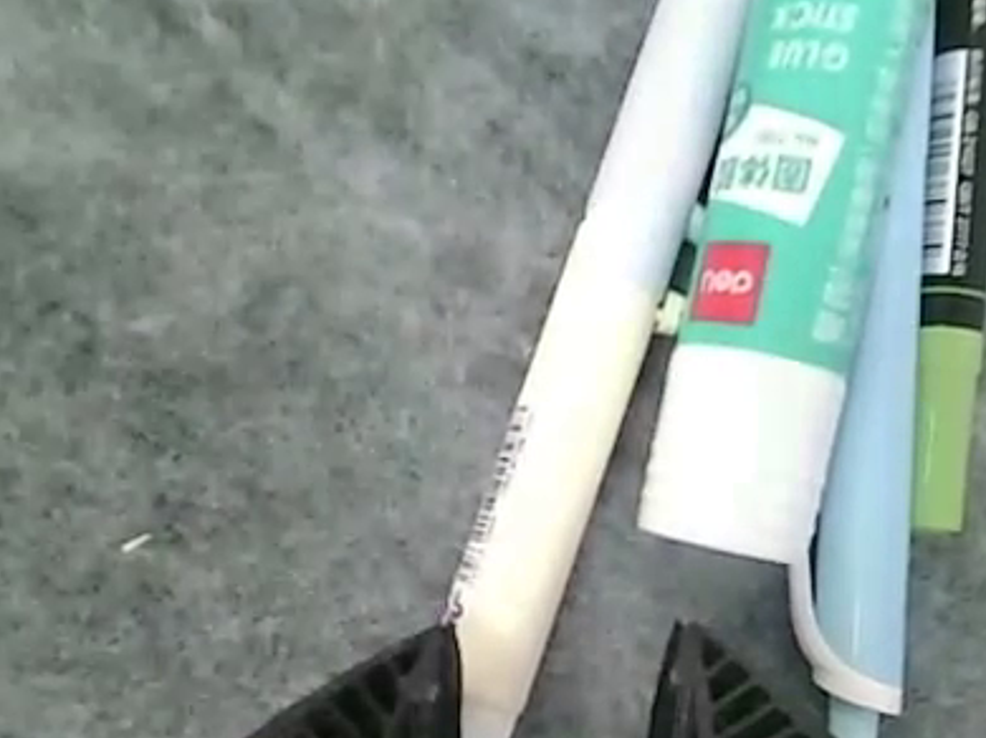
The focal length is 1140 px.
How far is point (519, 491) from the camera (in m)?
0.130
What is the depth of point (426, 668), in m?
0.118
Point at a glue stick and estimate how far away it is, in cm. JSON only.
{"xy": [838, 13], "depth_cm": 12.3}
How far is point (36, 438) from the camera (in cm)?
12.7
